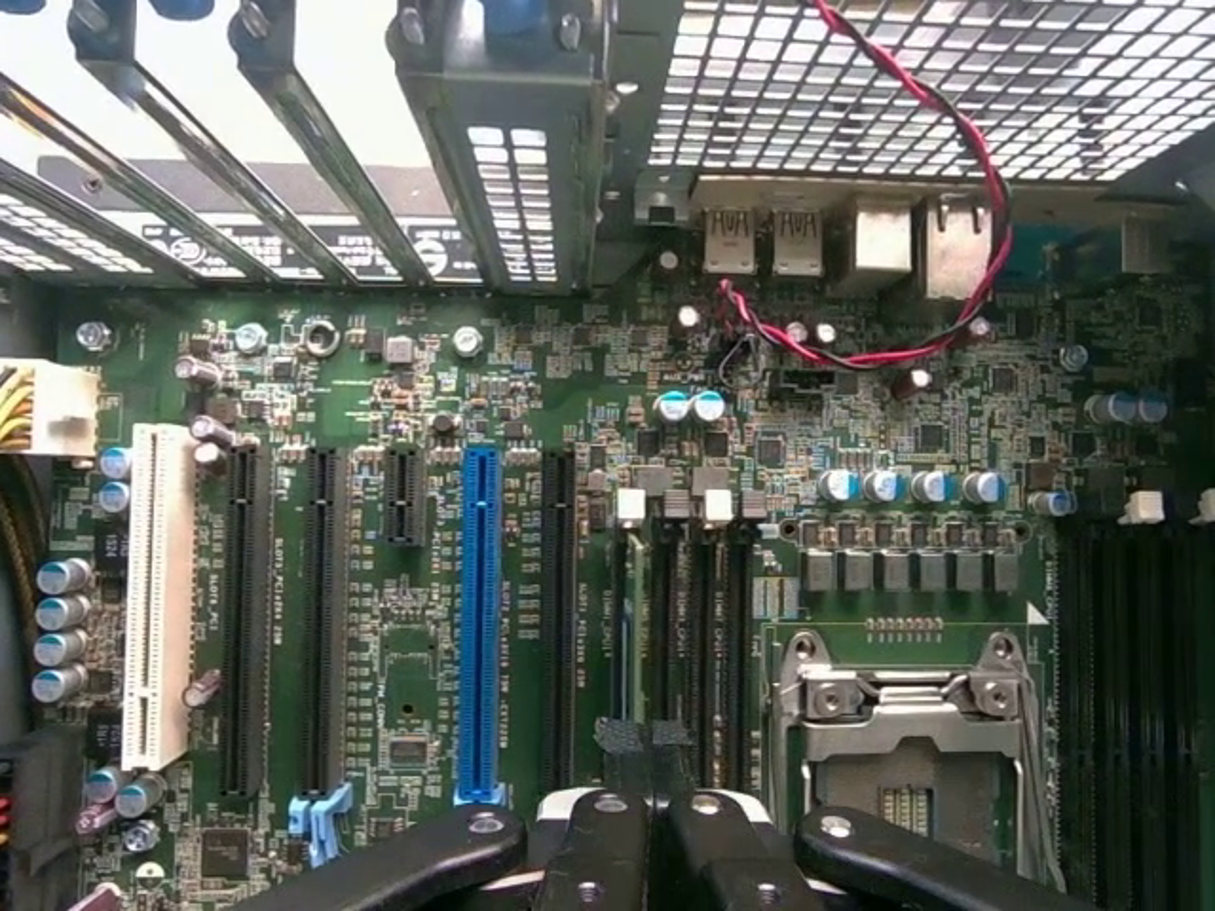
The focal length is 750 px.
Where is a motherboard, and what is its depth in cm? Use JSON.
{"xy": [458, 532], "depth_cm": 20.3}
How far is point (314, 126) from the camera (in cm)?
11.2
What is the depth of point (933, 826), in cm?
20.3
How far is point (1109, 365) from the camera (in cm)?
21.3
